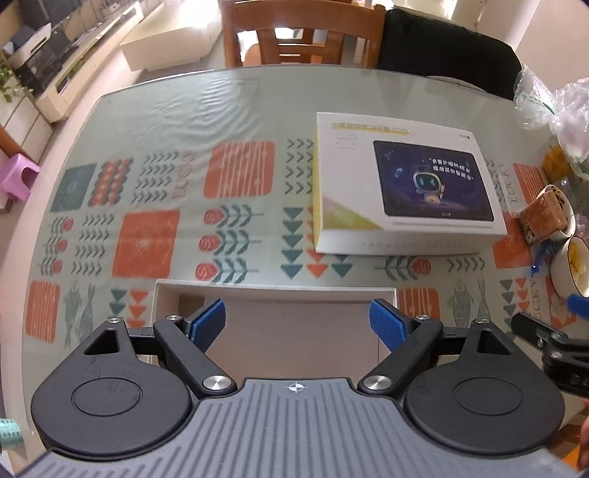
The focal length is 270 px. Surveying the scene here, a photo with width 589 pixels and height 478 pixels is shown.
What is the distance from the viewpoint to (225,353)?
285 mm

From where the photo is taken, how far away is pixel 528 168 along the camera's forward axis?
41.0 centimetres

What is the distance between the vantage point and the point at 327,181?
0.979ft

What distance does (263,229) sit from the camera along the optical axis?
1.159 feet

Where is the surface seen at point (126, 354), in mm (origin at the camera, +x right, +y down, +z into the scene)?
(-52, 36, 65)

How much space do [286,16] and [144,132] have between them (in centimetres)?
43.7

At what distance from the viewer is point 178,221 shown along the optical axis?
356mm

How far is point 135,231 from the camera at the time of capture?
350mm

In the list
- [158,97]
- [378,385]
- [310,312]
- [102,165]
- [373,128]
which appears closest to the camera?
[378,385]

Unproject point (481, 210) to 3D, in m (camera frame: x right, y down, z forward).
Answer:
(0.230, -0.032, 0.288)

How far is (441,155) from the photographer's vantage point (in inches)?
12.53

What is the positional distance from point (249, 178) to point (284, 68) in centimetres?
29.2

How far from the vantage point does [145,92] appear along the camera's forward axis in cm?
47.5

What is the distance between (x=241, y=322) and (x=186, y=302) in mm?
73

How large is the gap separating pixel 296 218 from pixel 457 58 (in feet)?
2.039

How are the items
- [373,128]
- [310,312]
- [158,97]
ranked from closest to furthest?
[310,312]
[373,128]
[158,97]

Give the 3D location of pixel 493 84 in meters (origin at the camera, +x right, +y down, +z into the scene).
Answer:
(0.544, -0.425, 0.528)

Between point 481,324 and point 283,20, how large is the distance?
2.356 ft

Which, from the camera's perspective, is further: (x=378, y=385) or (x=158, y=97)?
(x=158, y=97)

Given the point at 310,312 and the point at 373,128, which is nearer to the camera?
the point at 310,312

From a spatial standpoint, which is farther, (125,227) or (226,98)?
(226,98)

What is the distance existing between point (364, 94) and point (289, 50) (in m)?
0.293

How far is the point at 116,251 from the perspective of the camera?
337mm
